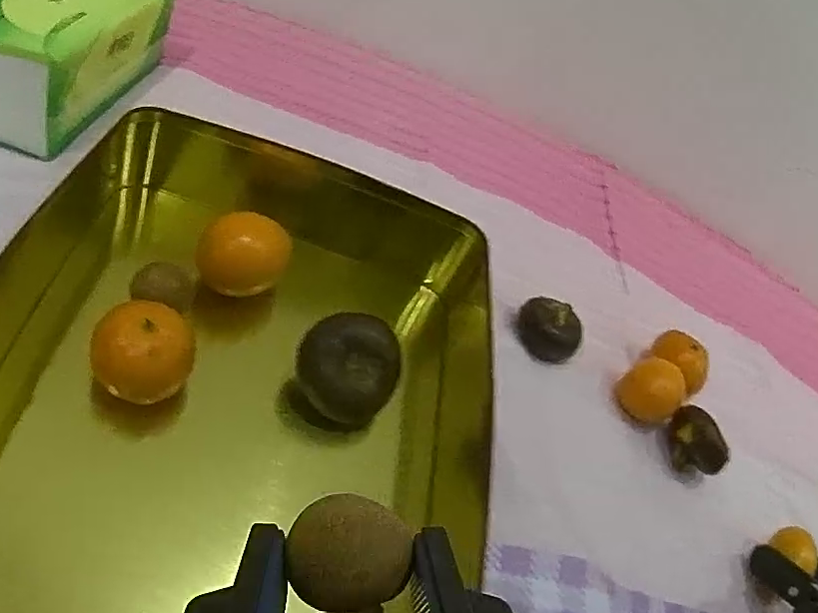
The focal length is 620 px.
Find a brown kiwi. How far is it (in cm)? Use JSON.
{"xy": [349, 552], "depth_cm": 11.0}
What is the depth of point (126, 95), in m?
0.33
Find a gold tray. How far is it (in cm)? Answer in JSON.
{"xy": [104, 507], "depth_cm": 19.9}
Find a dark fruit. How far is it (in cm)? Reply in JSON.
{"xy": [349, 367], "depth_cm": 23.4}
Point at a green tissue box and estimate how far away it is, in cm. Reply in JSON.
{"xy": [44, 53], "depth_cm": 23.6}
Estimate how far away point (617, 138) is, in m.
0.43
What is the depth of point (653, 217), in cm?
43.6
